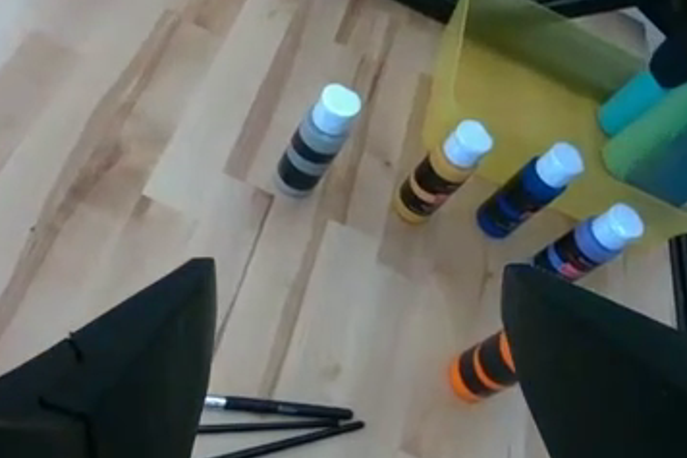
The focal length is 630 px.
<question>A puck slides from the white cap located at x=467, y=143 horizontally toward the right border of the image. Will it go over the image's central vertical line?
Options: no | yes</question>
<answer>no</answer>
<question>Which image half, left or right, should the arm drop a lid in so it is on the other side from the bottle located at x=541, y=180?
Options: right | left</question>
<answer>left</answer>
